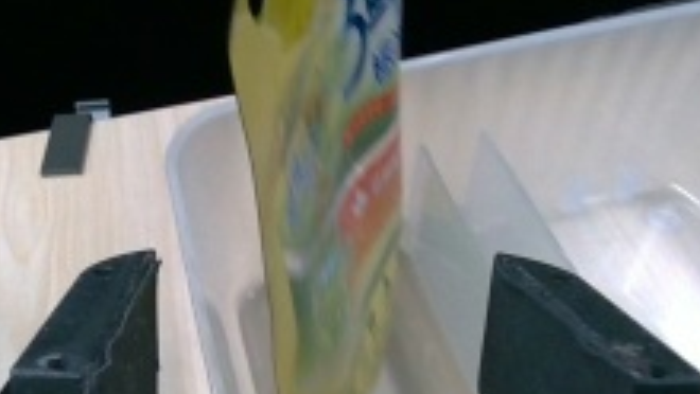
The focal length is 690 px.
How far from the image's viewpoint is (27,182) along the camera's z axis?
1.109 ft

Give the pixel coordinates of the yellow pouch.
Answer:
(329,157)

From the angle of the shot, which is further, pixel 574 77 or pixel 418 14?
pixel 418 14

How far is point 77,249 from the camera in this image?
12.18 inches

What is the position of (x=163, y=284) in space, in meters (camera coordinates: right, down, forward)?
(-0.083, 0.039, 0.298)

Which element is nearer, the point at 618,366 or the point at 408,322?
the point at 618,366

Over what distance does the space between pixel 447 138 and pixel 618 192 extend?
0.328 ft

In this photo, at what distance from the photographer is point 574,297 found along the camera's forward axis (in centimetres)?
9.0

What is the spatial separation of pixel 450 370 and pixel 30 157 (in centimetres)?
23.8

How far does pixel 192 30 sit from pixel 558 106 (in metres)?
0.671

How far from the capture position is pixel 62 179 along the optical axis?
1.115ft

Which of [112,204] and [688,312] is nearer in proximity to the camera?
[688,312]

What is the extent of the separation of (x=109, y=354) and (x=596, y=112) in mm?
264

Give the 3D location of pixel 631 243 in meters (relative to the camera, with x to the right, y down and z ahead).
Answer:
(0.122, 0.021, 0.321)

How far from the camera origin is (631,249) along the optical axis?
319mm

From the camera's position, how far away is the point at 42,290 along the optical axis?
0.293 m

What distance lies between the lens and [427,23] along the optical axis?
1012mm

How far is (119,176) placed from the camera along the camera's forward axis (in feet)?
1.121
